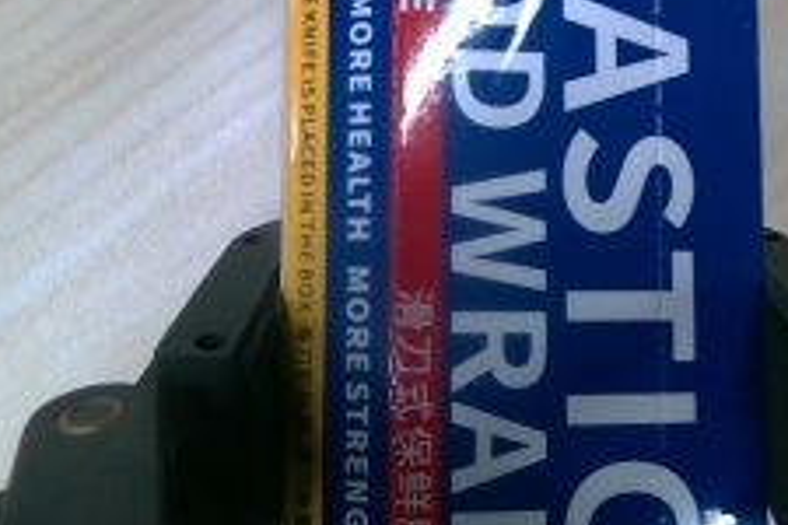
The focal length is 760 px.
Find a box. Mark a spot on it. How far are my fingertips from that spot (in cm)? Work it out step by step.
Where the fingertips would meet: pixel (496, 267), depth ≈ 11.2 cm
Box: pixel (523, 204), depth ≈ 8.9 cm
Ahead = object depth − fingertip depth = 8.9 − 11.2 = -2.3 cm
Right of the fingertips ≈ 0.1 cm
Down from the fingertips ≈ -0.9 cm
Total distance = √(ahead² + right² + down²) = √((-2.3)² + 0.1² + (-0.9)²) = 2.5 cm
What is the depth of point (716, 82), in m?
0.090
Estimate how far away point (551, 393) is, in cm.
8.7
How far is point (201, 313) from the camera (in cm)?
8.1
